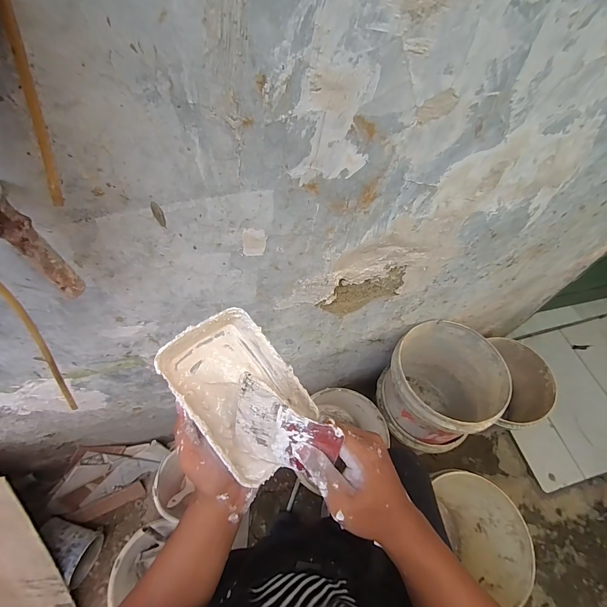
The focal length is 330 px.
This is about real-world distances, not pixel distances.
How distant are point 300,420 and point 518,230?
70.2cm

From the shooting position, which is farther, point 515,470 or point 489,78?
point 515,470

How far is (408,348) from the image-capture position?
1165mm

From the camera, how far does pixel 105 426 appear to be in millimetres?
1026

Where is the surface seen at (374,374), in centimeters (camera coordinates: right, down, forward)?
(28.8, 28.8, 134.5)

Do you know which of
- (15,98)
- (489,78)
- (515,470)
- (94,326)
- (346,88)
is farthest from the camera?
(515,470)

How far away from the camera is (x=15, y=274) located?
17.82 inches

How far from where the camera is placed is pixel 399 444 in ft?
3.531

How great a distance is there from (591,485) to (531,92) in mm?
1707

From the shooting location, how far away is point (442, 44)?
354 millimetres

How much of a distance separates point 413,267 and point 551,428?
4.327 ft

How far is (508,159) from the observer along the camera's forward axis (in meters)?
0.533

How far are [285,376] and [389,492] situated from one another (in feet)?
0.521

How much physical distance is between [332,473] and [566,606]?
1.612 m

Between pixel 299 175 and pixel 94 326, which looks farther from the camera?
pixel 94 326

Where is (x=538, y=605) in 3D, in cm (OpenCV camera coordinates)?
(84.9, 109.2, 119.9)

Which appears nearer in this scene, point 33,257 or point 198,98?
point 198,98

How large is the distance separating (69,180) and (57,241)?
10.0 centimetres

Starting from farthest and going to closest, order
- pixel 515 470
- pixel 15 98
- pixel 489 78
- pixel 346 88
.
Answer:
1. pixel 515 470
2. pixel 489 78
3. pixel 346 88
4. pixel 15 98

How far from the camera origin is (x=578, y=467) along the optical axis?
1440mm

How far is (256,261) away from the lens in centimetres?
57.1

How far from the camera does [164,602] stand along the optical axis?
1.002 feet

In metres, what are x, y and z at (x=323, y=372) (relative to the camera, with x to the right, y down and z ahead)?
(0.070, 0.240, 1.161)
